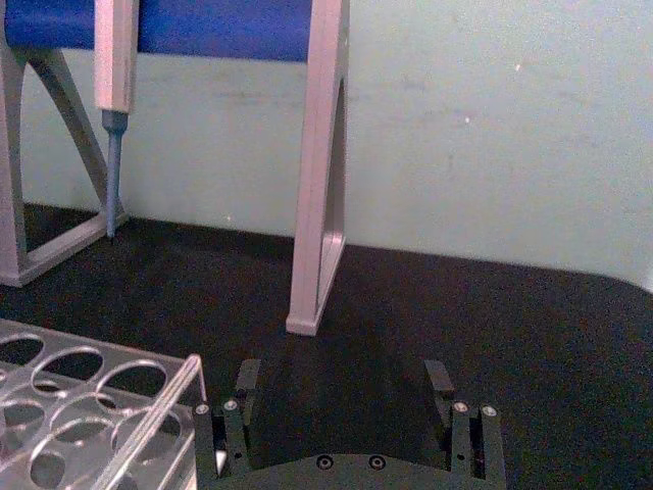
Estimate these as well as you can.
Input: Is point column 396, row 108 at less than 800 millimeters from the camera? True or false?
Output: True
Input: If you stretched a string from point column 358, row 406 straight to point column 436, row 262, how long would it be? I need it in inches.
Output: 8.8 inches
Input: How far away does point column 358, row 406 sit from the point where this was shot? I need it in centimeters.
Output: 27.3 centimeters
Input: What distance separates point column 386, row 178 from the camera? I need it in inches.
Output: 17.6 inches
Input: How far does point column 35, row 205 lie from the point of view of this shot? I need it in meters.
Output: 0.542 meters
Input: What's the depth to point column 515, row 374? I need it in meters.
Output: 0.305 meters
